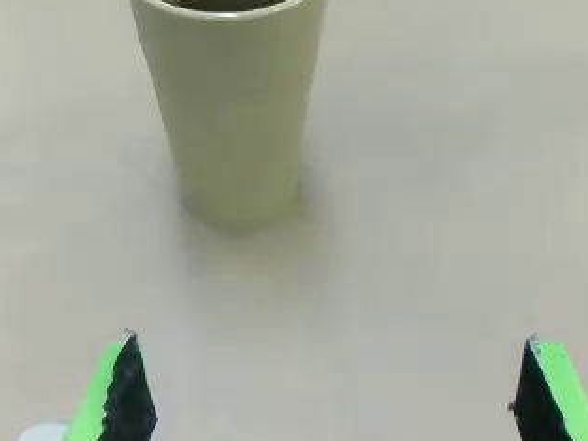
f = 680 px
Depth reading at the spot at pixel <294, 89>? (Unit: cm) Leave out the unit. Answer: 28.9
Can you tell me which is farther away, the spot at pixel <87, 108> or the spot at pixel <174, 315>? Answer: spot at pixel <87, 108>
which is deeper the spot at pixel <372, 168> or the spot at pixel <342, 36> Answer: spot at pixel <342, 36>
